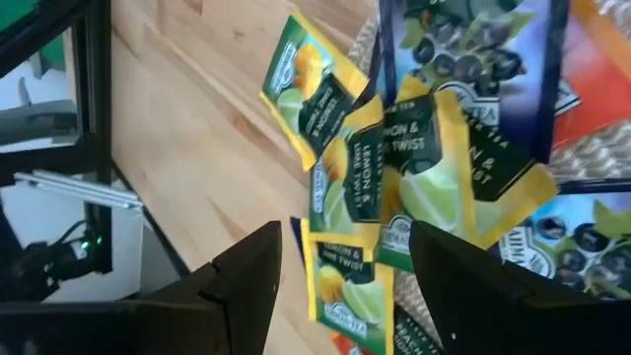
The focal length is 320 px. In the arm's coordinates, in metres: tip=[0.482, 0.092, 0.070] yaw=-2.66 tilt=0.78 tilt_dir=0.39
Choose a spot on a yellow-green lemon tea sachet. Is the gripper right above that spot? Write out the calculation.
Yellow-green lemon tea sachet: pixel (428, 195)
Going straight down, the gripper lands at: (408, 204)
Error right in the picture ≈ 0.008 m
Error up in the picture ≈ 0.006 m
Picture right, in the arm's axes = (cos(yaw), sin(yaw)) = (cos(-2.66), sin(-2.66)) = (-0.886, -0.463)
Picture up, in the arm's axes = (-sin(yaw), cos(yaw)) = (0.463, -0.886)
Move = error right · picture right + error up · picture up = 0.008 · (-0.886, -0.463) + 0.006 · (0.463, -0.886) = (-0.004, -0.009) m
Goal = tip + move = (0.482, 0.092) + (-0.004, -0.009) = (0.478, 0.083) m
Distance to move = √((-0.004)² + (-0.009)²) = 0.010 m
Lined up (within 0.02 m)? 0.010 < 0.02, so yes
